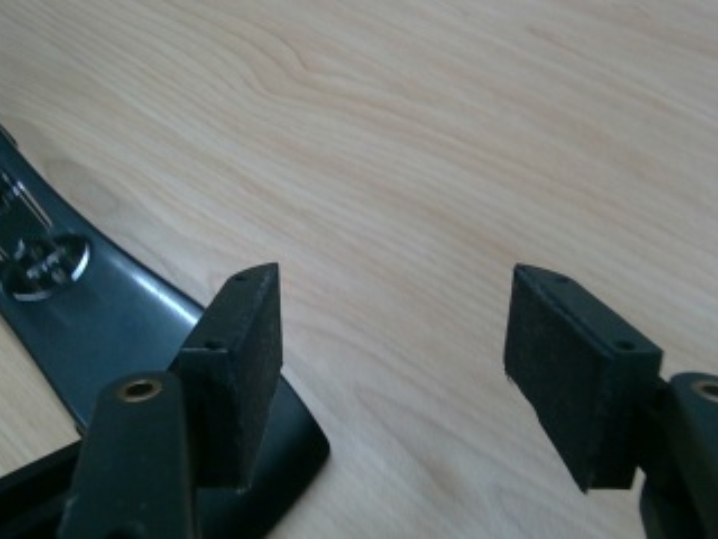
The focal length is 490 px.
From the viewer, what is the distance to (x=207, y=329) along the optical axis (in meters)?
0.076

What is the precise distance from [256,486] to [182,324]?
0.176ft

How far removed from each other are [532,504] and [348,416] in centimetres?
5.8

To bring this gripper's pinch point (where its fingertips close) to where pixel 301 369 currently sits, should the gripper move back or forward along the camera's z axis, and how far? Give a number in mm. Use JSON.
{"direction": "forward", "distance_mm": 47}

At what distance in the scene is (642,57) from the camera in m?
0.259

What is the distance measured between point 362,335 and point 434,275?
3.7 centimetres

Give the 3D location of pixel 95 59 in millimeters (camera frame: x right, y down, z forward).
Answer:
(-135, -107, 246)

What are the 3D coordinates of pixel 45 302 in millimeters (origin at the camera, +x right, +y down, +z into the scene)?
(-99, 10, 152)

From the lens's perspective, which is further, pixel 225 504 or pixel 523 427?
pixel 523 427

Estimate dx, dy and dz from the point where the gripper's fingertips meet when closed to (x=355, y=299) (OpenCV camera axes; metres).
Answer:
(-0.009, 0.004, 0.062)

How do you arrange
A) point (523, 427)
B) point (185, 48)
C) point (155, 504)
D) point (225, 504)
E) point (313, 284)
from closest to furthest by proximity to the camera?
point (155, 504) → point (225, 504) → point (523, 427) → point (313, 284) → point (185, 48)

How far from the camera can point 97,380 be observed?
139 mm

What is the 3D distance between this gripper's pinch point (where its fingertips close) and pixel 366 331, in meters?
0.057

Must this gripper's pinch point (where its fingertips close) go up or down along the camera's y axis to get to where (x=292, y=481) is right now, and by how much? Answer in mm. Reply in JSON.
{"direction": "down", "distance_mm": 51}

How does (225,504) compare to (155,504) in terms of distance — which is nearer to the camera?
(155,504)

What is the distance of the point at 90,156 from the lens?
0.209 metres

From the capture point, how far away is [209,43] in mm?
255

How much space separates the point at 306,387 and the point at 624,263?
0.420 feet

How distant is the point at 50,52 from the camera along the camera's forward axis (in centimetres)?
24.8

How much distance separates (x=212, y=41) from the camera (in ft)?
0.841

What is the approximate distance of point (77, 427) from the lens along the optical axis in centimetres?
13.5

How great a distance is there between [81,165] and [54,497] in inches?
7.11

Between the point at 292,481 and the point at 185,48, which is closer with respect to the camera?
the point at 292,481

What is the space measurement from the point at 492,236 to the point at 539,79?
0.352 feet

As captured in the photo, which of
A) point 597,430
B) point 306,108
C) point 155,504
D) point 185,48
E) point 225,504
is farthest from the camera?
point 185,48

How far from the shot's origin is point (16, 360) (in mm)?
158

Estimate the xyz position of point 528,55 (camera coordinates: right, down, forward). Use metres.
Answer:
(0.089, -0.113, 0.257)
